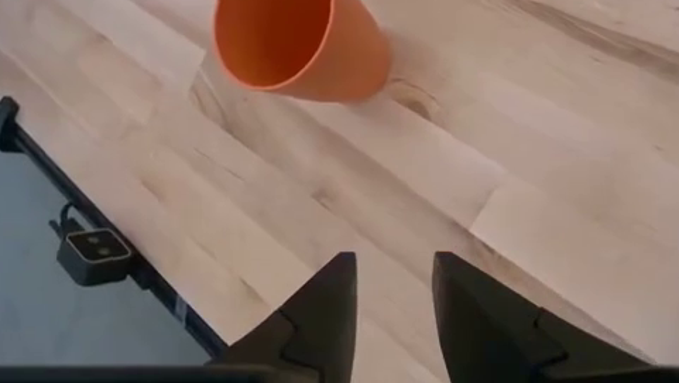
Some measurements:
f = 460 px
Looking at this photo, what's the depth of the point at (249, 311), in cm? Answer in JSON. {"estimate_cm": 37.7}
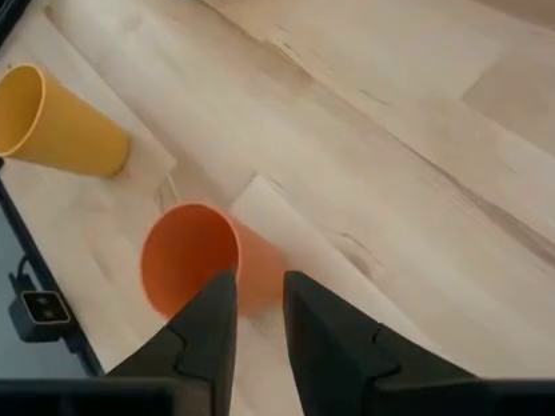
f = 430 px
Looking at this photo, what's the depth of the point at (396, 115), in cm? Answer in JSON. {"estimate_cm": 34.7}
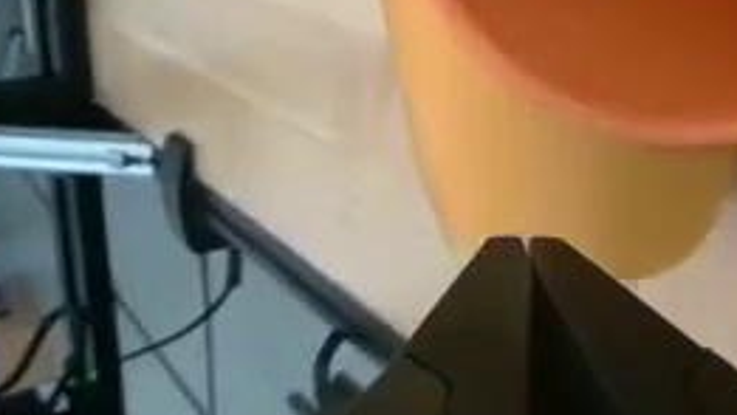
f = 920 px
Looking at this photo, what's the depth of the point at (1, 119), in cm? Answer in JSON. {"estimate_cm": 58.7}
